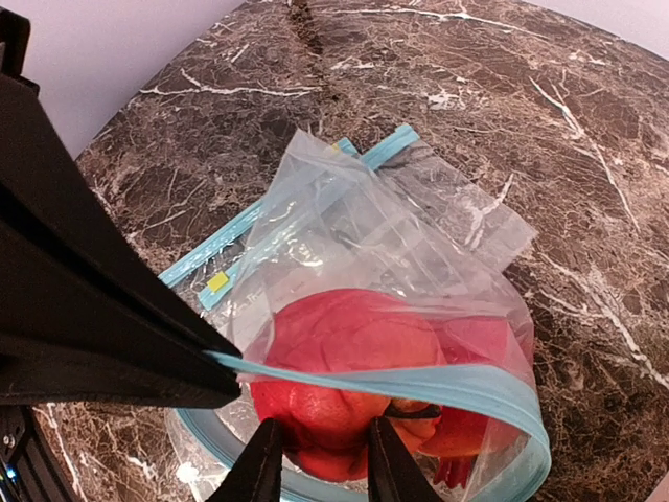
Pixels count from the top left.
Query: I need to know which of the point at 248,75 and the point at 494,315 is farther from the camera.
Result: point at 248,75
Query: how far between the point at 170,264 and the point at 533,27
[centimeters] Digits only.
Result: 44.4
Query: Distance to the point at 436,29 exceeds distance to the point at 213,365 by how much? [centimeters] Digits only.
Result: 25.9
